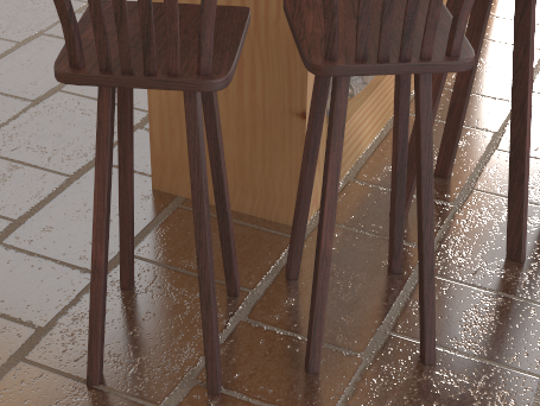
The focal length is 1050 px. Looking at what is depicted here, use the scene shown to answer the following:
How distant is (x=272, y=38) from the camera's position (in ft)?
9.76

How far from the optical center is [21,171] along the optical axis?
11.6 feet

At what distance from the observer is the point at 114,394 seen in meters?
2.63

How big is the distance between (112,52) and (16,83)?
1.91 metres

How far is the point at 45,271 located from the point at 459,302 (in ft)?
3.89

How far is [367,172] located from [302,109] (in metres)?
0.59

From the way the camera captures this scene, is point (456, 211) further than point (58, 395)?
Yes

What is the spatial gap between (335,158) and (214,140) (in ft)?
1.11

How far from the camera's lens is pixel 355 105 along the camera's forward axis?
353cm

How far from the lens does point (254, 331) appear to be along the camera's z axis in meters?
2.84

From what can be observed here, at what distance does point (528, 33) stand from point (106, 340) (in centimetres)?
140

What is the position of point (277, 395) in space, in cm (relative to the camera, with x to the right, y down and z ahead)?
(2, 48, 263)

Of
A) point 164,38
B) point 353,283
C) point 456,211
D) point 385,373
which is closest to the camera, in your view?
point 164,38

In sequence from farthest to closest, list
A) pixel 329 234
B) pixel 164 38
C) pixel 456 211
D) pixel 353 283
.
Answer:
pixel 456 211, pixel 353 283, pixel 329 234, pixel 164 38

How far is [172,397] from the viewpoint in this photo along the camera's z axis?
263cm

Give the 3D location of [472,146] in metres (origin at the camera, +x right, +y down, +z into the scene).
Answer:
(0.72, -0.20, 3.72)

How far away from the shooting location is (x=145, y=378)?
106 inches

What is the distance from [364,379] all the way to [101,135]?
92cm

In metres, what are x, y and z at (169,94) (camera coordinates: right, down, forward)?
(-0.31, -0.33, 3.23)

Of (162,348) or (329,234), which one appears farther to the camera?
(162,348)

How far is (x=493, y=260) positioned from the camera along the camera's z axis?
10.3ft

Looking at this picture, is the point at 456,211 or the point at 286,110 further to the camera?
the point at 456,211

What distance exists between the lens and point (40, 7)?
476 centimetres
